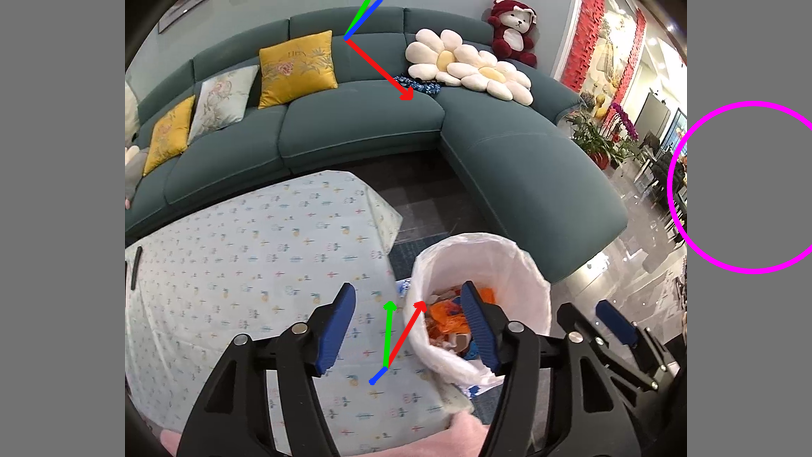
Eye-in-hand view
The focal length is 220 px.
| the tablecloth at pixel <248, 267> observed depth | 0.317 m |
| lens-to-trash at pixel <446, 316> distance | 0.436 m |
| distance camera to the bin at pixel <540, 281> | 0.323 m |
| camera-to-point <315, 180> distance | 0.451 m |
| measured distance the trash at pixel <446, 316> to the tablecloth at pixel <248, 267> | 0.415 m |
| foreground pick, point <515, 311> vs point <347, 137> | point <515, 311> |
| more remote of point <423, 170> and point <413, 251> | point <423, 170> |
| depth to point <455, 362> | 0.236 m |
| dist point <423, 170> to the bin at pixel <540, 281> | 0.940 m |
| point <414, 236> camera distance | 0.907 m |
